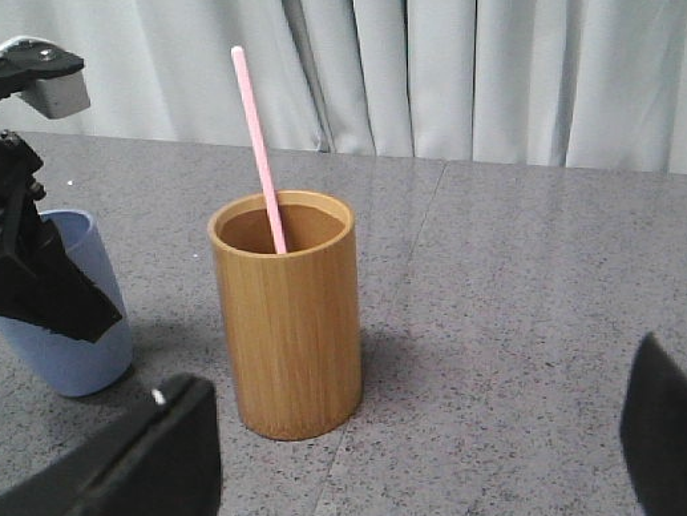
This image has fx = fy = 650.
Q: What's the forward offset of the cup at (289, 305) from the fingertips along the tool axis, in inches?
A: roughly 8.5 in
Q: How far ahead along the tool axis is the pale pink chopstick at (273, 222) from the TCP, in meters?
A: roughly 0.265 m
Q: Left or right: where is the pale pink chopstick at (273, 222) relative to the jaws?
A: left
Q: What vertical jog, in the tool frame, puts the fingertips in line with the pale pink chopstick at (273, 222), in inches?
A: down: 2.2 in
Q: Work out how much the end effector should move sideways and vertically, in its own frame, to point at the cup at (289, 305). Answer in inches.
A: left: 2.6 in; down: 3.4 in
